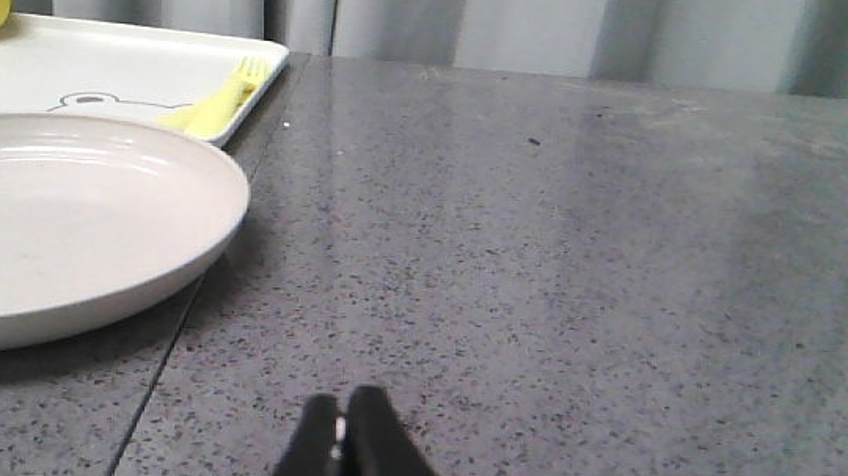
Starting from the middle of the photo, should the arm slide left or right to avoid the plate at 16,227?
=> right
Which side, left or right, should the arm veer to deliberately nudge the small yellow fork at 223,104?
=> left
